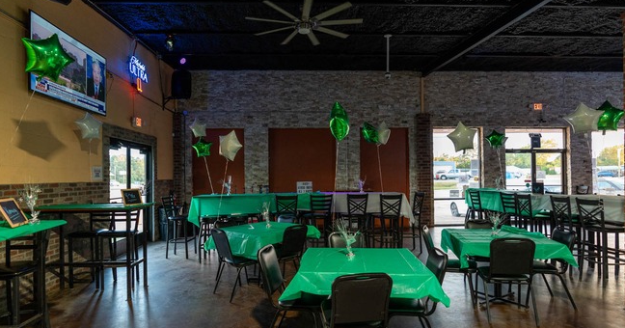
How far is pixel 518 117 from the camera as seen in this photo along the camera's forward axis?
1004cm

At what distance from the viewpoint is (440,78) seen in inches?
394

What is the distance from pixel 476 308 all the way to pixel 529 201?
3.35 m

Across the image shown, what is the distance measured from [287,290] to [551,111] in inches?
395

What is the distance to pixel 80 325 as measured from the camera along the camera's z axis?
3.56m

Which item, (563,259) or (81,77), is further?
(81,77)

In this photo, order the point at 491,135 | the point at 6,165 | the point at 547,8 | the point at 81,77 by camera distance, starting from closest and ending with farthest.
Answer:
the point at 6,165 < the point at 81,77 < the point at 547,8 < the point at 491,135

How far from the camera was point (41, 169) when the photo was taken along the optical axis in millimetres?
4416

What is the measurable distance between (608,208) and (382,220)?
10.8 ft

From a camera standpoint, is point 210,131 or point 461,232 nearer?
point 461,232

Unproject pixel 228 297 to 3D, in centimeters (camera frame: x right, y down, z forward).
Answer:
(-100, 159, 438)

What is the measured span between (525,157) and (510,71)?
7.63 feet

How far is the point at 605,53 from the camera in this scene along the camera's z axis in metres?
8.73

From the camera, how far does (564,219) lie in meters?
6.18

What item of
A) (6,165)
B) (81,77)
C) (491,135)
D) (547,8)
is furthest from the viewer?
(491,135)

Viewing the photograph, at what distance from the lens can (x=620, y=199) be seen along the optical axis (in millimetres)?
5522

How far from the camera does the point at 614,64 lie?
375 inches

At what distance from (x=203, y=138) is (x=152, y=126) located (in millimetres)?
1269

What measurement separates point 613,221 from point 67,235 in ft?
24.6

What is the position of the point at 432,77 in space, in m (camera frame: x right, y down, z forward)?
(3.16, -2.27, 10.01)

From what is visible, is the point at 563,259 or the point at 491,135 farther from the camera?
the point at 491,135

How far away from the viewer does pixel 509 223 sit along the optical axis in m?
7.56

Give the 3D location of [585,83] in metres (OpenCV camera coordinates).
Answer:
(7.23, -2.12, 10.13)
